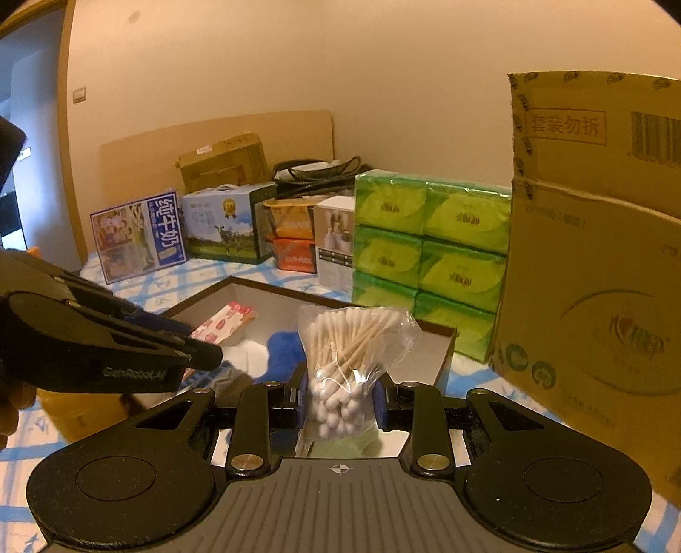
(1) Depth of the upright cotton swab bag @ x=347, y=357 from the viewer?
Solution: I'd estimate 139 millimetres.
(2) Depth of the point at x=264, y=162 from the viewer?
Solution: I'd estimate 1449 millimetres.
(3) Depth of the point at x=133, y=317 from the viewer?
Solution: I'd estimate 173 millimetres.
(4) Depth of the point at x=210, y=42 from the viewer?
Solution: I'd estimate 1231 millimetres.
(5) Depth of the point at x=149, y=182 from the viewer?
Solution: I'd estimate 1346 millimetres.
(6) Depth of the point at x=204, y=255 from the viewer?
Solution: I'd estimate 903 millimetres.
